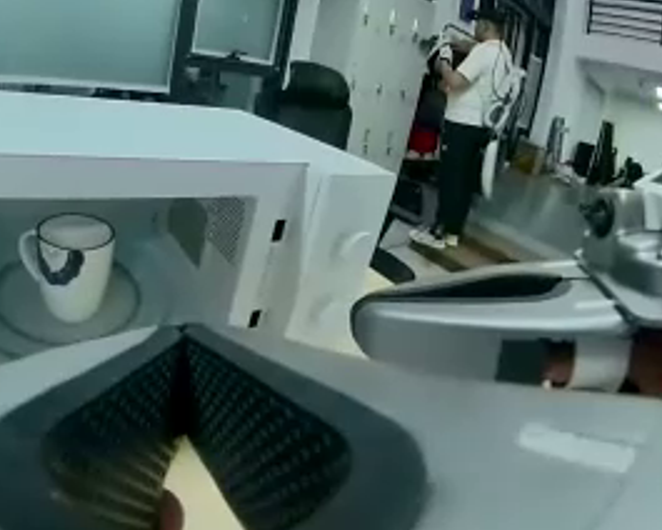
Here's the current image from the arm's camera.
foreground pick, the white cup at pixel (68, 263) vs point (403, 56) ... The white cup at pixel (68, 263)
